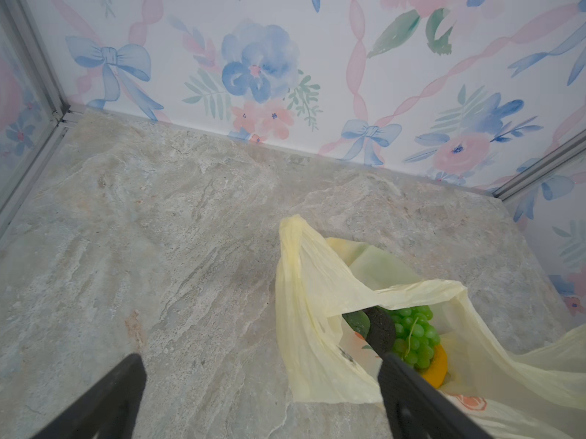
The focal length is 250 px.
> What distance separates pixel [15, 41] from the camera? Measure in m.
0.356 m
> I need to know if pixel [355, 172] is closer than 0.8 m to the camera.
yes
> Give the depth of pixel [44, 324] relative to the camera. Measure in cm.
26.5 cm
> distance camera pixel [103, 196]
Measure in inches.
14.6 in
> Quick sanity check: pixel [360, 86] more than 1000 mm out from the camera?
no
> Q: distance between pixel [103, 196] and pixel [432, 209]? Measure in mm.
713 mm
